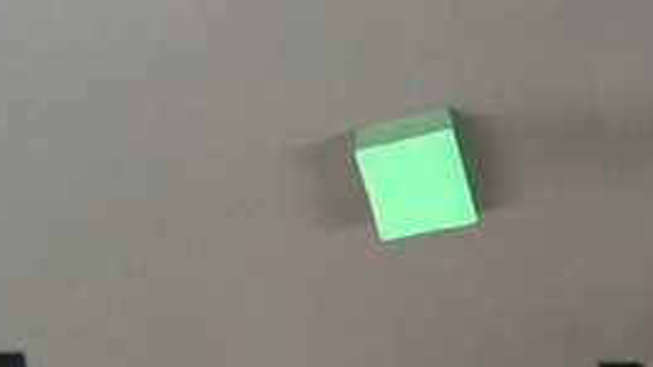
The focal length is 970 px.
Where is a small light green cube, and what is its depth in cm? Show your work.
Pixel: (410, 169)
Endpoints: (366, 188), (462, 164)
Size in pixels = sqrt((462 - 366)^2 + (188 - 164)^2) = 99 px
True size: about 5.9 cm
Distance from the camera = focal length * true size / size in pixels = 970 * 5.9 / 99 = 57.8 cm
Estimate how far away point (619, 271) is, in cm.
64.9
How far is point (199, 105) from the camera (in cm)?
63.0
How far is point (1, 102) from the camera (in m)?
0.63
